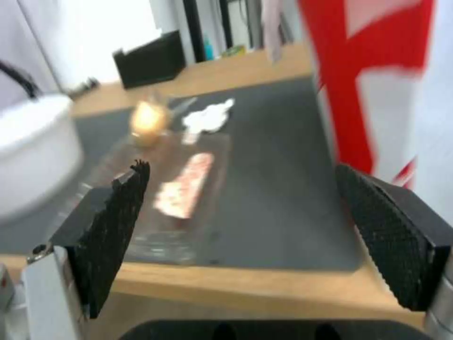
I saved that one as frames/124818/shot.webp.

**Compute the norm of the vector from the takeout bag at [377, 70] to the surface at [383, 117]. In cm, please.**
2.4 cm

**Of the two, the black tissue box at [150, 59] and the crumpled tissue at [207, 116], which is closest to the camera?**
the crumpled tissue

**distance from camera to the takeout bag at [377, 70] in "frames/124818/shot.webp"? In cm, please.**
14.8 cm

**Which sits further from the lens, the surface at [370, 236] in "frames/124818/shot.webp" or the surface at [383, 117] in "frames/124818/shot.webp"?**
the surface at [383, 117] in "frames/124818/shot.webp"

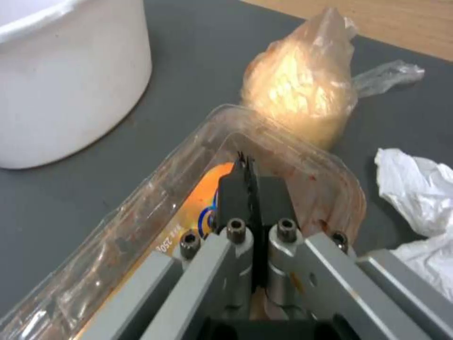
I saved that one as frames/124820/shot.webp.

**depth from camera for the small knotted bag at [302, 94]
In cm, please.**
15.1 cm

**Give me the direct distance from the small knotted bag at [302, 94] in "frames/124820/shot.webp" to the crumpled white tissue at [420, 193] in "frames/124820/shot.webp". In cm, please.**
7.9 cm

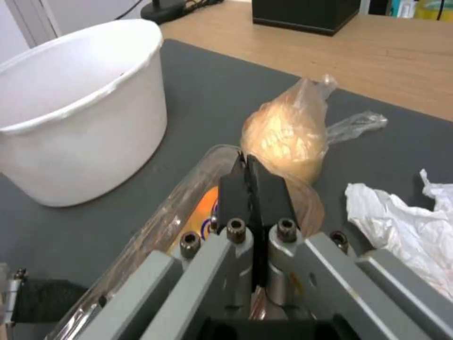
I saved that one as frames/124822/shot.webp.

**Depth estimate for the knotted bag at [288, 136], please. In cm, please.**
20.2 cm

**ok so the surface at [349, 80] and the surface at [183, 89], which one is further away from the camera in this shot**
the surface at [183, 89]

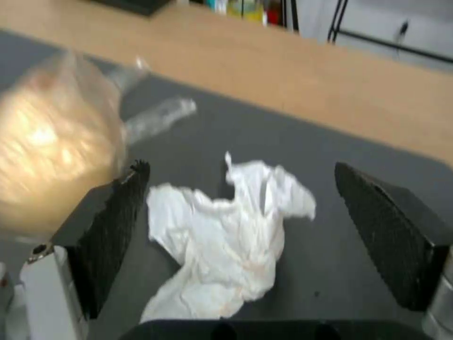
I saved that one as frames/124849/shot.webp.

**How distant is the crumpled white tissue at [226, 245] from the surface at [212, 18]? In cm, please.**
40.0 cm

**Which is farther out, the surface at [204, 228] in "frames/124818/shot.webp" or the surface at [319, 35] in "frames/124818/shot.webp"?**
the surface at [204, 228] in "frames/124818/shot.webp"

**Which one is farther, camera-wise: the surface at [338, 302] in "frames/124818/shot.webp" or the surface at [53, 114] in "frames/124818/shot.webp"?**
the surface at [53, 114] in "frames/124818/shot.webp"

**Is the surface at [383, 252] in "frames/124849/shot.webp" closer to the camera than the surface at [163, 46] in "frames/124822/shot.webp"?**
yes

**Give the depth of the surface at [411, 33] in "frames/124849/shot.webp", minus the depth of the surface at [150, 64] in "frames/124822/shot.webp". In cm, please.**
206.1 cm

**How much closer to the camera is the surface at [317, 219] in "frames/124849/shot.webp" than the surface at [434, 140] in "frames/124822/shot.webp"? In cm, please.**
5.3 cm

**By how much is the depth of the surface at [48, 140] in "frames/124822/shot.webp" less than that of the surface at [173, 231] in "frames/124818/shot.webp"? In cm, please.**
9.6 cm

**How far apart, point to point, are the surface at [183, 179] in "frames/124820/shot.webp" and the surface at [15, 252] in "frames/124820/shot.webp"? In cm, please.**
12.7 cm

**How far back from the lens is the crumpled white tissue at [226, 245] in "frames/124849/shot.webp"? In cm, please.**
13.7 cm

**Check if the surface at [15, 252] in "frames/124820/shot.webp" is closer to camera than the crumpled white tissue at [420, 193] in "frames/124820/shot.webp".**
no

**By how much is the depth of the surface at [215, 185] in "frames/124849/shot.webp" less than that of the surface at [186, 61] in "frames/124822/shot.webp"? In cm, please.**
28.2 cm

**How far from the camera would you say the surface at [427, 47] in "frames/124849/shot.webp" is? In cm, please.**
233.8 cm

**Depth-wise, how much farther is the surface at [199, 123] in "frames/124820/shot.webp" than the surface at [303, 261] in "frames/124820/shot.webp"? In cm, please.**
13.6 cm

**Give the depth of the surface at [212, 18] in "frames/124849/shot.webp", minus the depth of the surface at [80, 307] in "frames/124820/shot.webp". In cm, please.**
30.7 cm

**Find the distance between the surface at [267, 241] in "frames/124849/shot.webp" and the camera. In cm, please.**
14.7 cm

